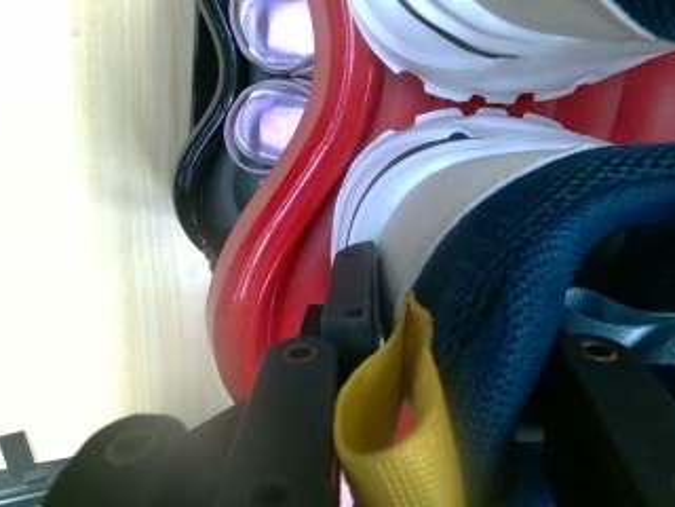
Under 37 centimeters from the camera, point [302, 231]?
Yes.
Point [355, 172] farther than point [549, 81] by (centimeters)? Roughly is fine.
4
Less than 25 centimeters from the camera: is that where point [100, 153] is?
No.
